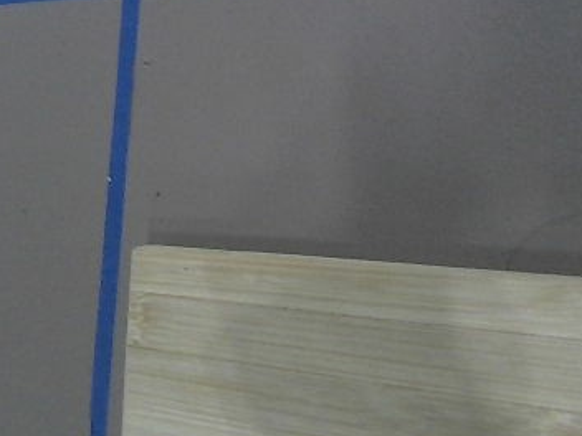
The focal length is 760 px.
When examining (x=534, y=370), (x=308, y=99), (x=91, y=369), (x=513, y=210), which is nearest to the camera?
(x=534, y=370)

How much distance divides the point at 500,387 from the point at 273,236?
0.348ft

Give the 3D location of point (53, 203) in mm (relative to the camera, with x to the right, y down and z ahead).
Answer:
(-116, -7, 369)

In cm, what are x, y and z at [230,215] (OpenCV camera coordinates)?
(-2.6, -0.1, 32.8)

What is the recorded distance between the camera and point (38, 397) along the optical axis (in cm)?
37.1

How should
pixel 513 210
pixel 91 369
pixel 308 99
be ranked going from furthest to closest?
pixel 91 369 > pixel 308 99 > pixel 513 210

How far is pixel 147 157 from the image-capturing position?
34.6 centimetres

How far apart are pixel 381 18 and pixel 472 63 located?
0.134ft

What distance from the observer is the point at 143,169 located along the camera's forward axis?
13.67 inches

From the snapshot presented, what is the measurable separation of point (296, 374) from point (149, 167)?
117 mm

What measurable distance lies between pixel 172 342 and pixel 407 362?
99 millimetres

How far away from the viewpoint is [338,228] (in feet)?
1.009

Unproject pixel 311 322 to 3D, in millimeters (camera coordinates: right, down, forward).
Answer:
(8, 39, 293)

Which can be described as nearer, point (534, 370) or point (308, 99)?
point (534, 370)

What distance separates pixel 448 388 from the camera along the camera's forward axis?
27.1 centimetres

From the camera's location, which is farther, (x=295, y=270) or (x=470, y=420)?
(x=295, y=270)

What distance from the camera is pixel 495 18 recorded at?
0.929ft

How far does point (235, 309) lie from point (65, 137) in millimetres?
131

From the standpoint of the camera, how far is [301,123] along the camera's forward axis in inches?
12.39

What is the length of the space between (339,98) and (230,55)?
56mm

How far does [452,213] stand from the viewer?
11.38 inches

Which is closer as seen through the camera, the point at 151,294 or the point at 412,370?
the point at 412,370

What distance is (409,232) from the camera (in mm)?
296
